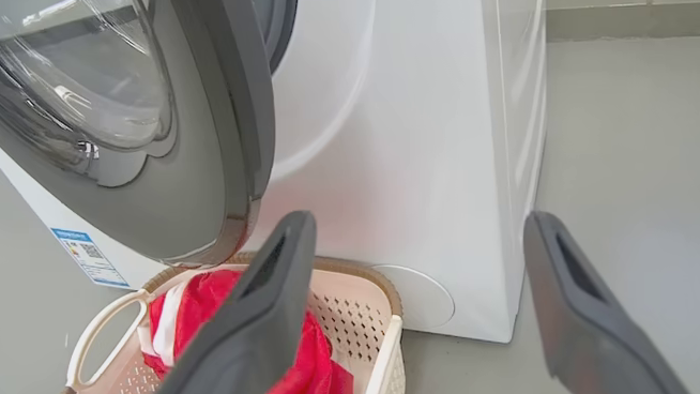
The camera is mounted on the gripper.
**Give me the range from the camera to the point at (228, 336). [millimetres] Roughly is fine.**
Around 79 millimetres.

**How far is the machine @ (414, 79) from where the picture was taken in millimetres? Roughly is fine.**
Around 391 millimetres.

**Distance from camera to the point at (223, 333): does it exceed 200 millimetres?**
No.

**Where along the depth axis is the point at (368, 67), counting from the camera in millimetres? Roughly is fine.**
Around 399 millimetres.

**Can you tell how far the point at (697, 346) is from the camera in millimetres? Roughly is fine.**
Around 542 millimetres.

**Is the point at (689, 13) less than 800 millimetres away from where the picture was taken?**
No.

